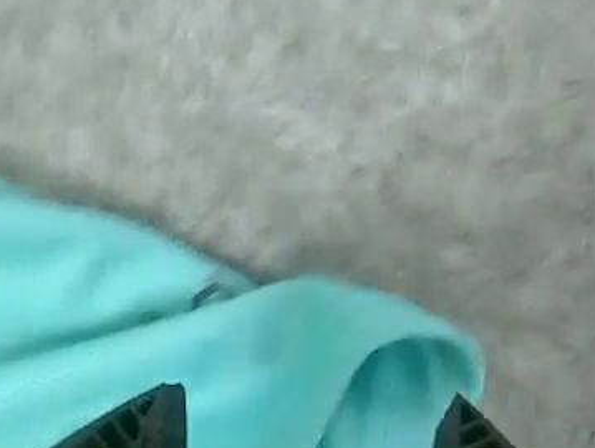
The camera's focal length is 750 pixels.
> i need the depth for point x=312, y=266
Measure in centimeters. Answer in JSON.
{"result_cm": 18.5}
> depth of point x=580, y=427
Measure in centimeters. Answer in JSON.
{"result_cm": 19.7}
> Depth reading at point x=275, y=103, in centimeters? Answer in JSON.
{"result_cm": 18.2}
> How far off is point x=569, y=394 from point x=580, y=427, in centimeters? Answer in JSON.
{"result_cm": 1.0}
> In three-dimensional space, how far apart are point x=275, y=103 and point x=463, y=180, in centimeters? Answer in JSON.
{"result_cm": 5.0}
